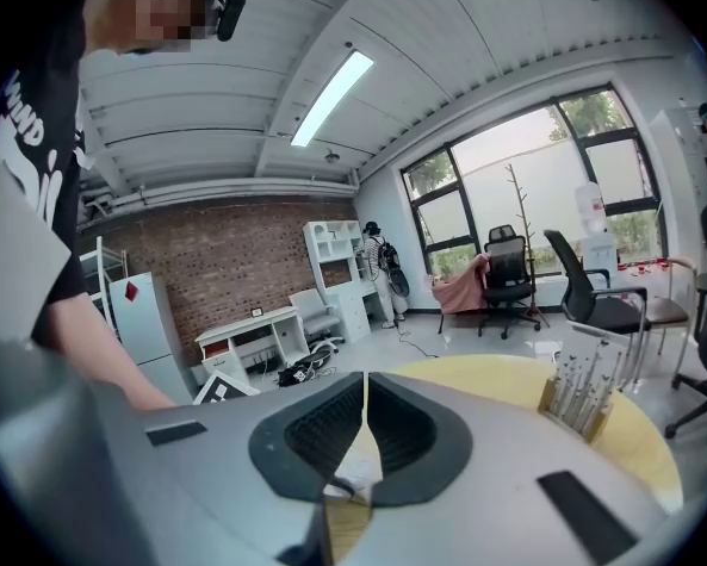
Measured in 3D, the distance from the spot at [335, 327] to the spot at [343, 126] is 293.6 centimetres.
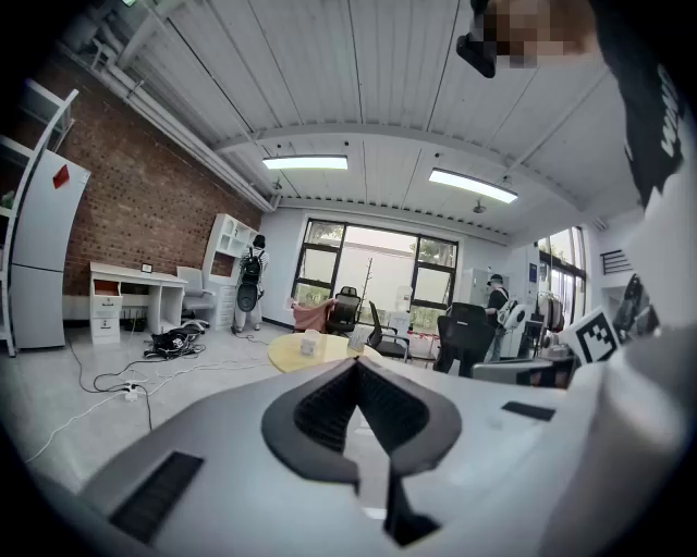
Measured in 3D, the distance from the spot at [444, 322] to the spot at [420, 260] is 236.1 centimetres.
